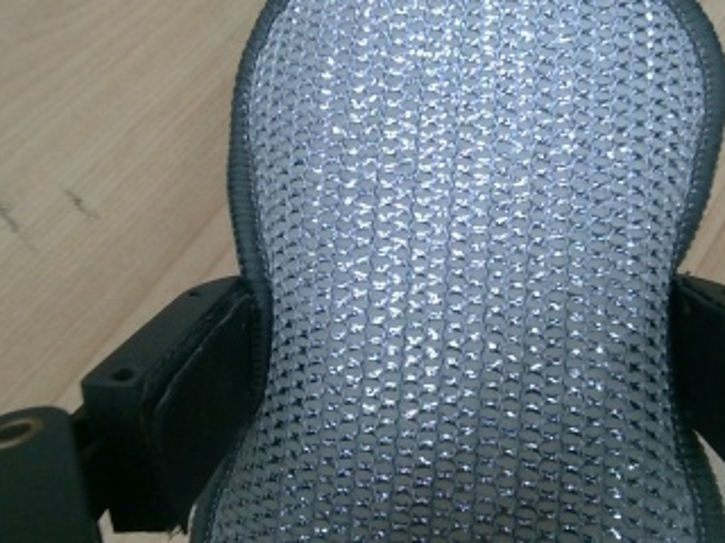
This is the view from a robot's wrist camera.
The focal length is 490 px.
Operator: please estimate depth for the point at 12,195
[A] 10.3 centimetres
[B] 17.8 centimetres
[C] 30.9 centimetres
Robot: [B]
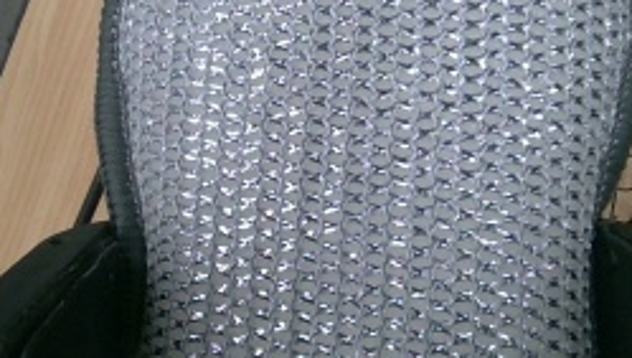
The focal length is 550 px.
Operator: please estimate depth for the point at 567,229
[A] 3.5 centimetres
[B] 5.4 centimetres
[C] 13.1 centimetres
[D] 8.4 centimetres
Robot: [D]
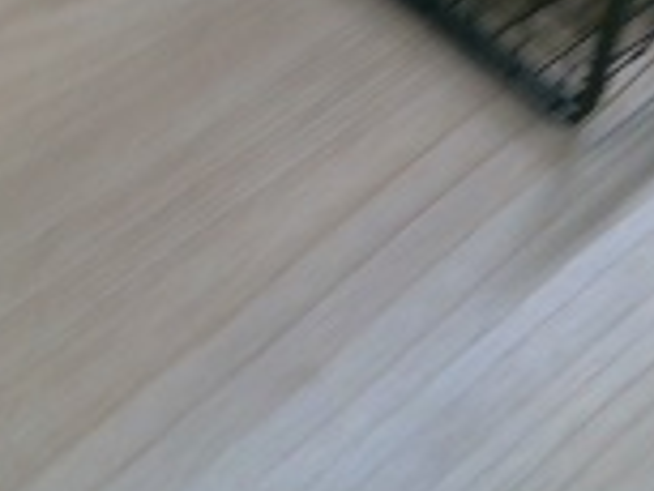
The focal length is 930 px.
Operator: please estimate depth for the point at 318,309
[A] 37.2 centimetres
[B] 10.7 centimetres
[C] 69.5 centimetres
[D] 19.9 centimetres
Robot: [D]
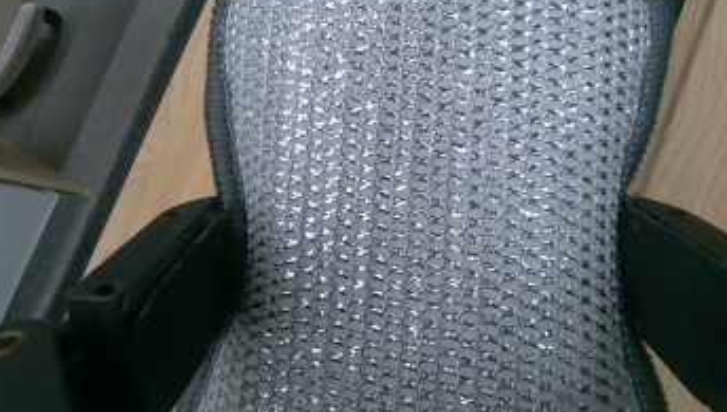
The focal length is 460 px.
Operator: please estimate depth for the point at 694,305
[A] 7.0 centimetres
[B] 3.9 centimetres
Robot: [A]
